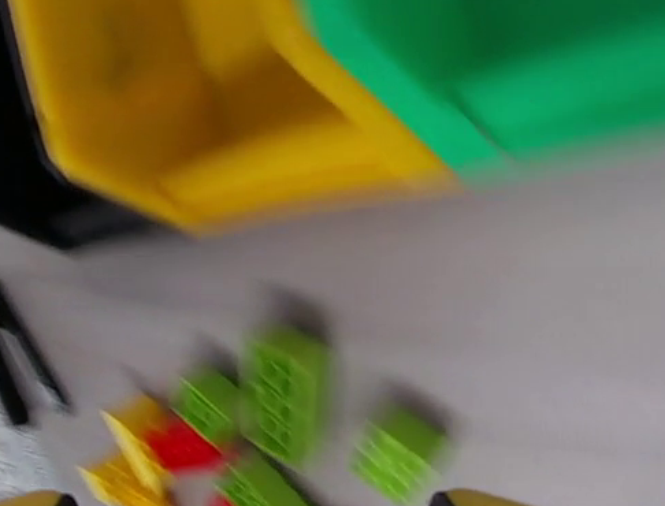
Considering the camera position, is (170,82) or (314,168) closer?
(314,168)

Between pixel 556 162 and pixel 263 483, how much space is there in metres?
0.227

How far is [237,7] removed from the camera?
21.0 centimetres

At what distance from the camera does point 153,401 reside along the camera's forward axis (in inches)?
14.62

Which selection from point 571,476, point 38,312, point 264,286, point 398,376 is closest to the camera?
point 571,476

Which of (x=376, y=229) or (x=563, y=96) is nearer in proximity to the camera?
(x=563, y=96)

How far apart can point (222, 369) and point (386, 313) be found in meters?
0.121

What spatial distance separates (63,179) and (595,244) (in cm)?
26.2

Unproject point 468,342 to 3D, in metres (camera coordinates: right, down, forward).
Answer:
(0.051, 0.033, 0.209)

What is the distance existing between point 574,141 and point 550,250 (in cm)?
5.8

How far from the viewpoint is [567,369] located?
0.613 ft

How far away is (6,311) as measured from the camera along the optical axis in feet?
1.599

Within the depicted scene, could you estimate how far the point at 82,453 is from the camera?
0.517 m

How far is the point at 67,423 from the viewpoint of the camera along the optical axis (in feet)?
1.676

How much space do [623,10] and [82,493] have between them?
0.669 metres

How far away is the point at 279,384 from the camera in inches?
9.74

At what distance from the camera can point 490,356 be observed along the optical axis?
8.06 inches

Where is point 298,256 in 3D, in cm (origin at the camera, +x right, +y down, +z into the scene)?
(-1.4, 0.1, 24.5)

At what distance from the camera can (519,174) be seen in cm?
17.5

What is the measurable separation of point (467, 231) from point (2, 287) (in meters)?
0.476

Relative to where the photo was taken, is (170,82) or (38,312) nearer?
(170,82)

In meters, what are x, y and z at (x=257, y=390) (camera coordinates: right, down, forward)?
(-0.033, 0.063, 0.258)

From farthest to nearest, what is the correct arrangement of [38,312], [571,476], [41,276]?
[38,312]
[41,276]
[571,476]
